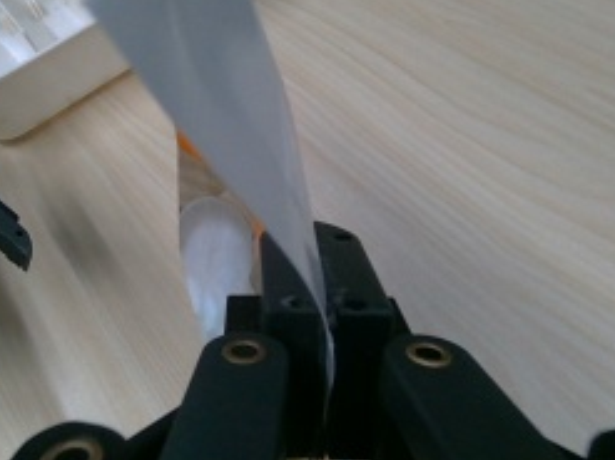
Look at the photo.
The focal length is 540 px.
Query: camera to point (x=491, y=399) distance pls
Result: Around 6.4cm.
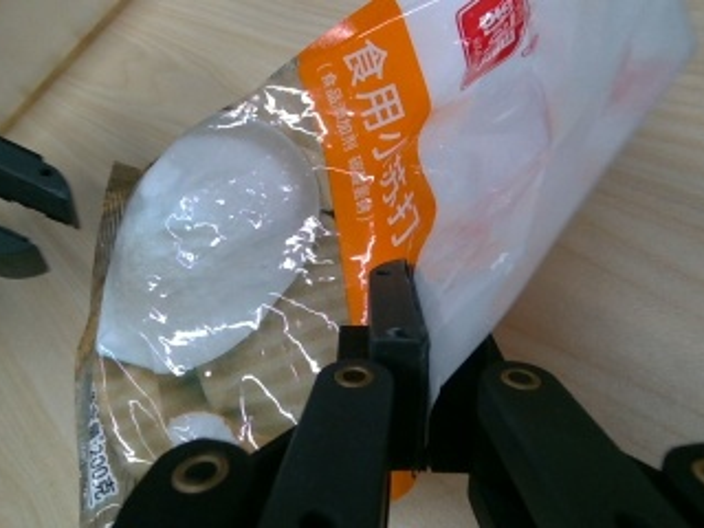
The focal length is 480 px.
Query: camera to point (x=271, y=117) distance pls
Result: Around 15.7cm.
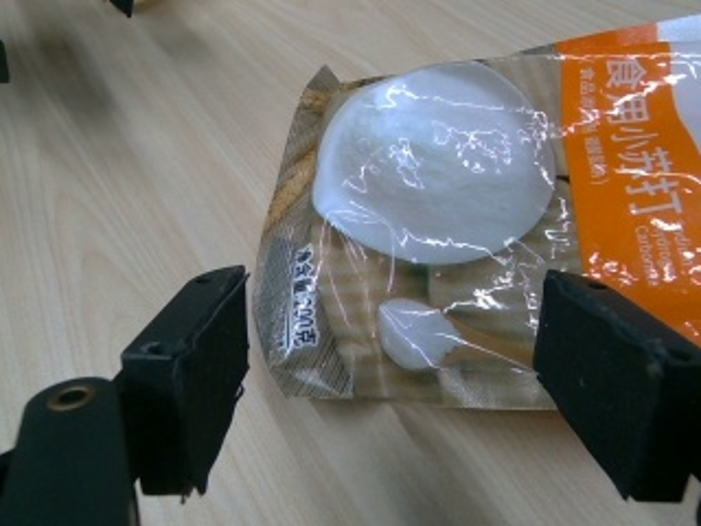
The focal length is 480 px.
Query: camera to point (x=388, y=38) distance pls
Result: Around 25.5cm.
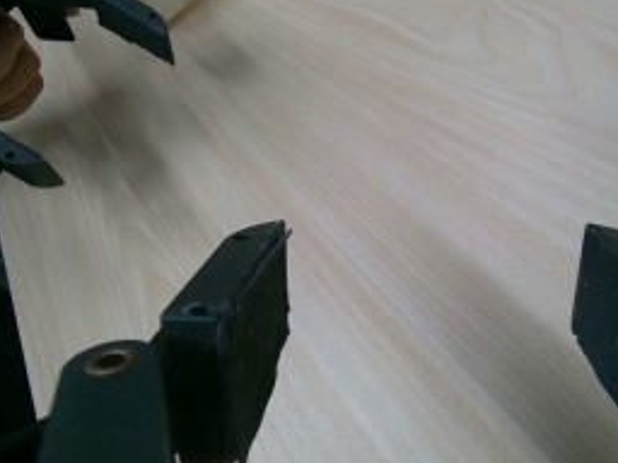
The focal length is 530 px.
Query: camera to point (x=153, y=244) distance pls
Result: Around 25.3cm.
